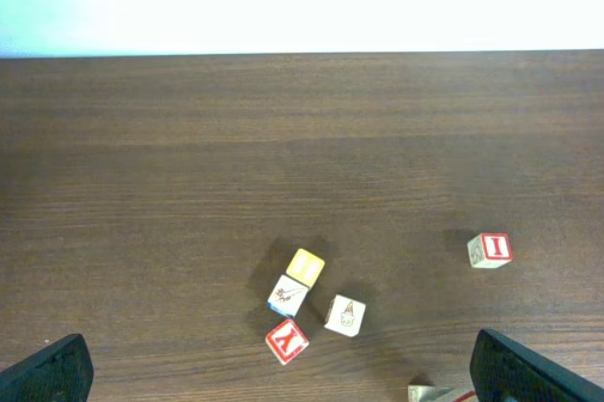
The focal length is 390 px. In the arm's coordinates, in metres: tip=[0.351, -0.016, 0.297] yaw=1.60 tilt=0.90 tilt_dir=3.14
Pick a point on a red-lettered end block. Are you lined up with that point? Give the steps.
Red-lettered end block: at (287, 341)
Going straight down, the gripper lands at: (269, 386)
Error right in the image ≈ 0.016 m
Error up in the image ≈ 0.039 m
Image right, in the arm's axes = (cos(yaw), sin(yaw)) = (cos(1.60), sin(1.60)) = (-0.029, 1.000)
Image up, in the arm's axes = (-sin(yaw), cos(yaw)) = (-1.000, -0.029)
Move = error right × image right + error up × image up = 0.016 × (-0.029, 1.000) + 0.039 × (-1.000, -0.029) = (-0.039, 0.015) m
Target = tip + move = (0.351, -0.016) + (-0.039, 0.015) = (0.312, -0.001) m
Length of the move = √((-0.039)² + 0.015²) = 0.042 m
Lined up (within 0.02 m)? 0.042 ≥ 0.02, so no
